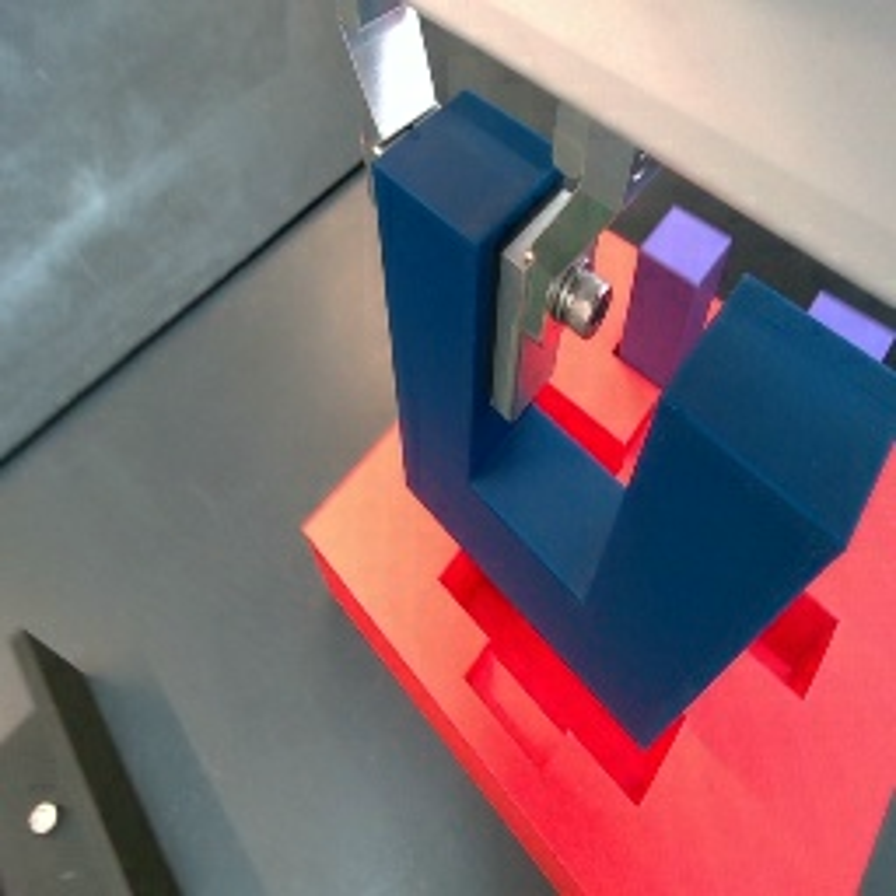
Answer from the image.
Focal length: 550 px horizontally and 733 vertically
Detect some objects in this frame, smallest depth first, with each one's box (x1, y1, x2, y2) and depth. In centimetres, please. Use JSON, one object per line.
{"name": "red board with slots", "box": [304, 234, 896, 896], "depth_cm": 19.9}
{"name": "purple block", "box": [620, 206, 732, 388], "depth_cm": 24.4}
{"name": "black metal bracket", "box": [0, 634, 178, 896], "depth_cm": 25.7}

